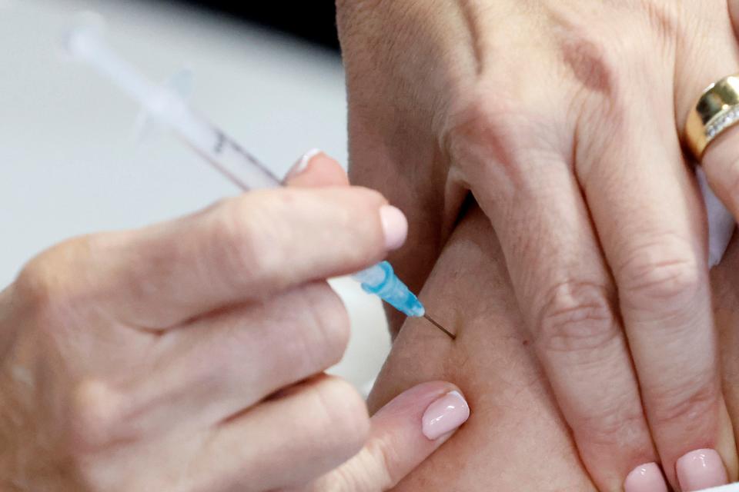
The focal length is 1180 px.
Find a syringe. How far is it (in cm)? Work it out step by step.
Position in the image: (219, 147)
Endpoints: (71, 31), (453, 338)
Size in pixels = √((453 − 71)² + (338 − 31)²) = 490 px
Physical size ≈ 10.8 cm
Distance = focal length × physical size ÷ size in pixels = 1180 × 10.8 ÷ 490 = 26.0 cm
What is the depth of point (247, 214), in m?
0.24
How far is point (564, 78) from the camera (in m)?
0.31
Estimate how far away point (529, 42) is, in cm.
32.2
